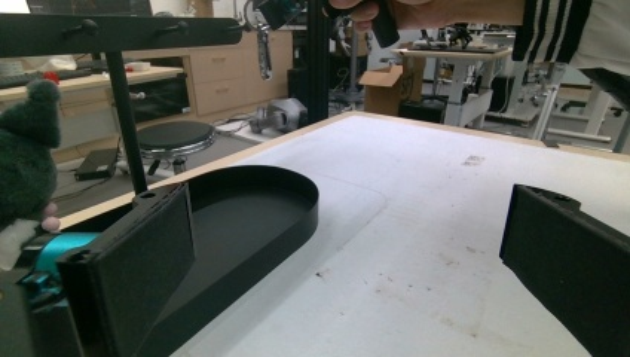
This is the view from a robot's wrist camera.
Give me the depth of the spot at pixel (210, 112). 3063mm from the camera.
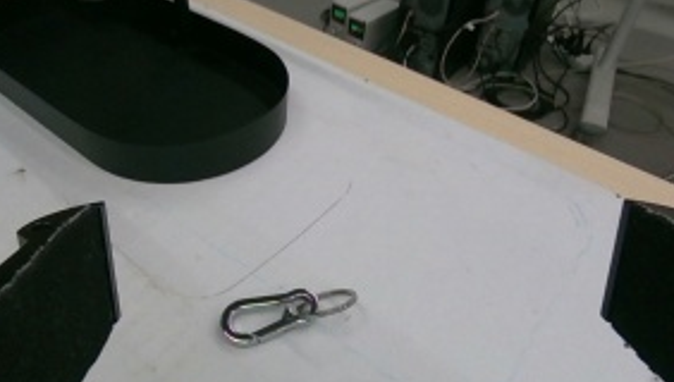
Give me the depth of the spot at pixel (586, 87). 1757mm from the camera.
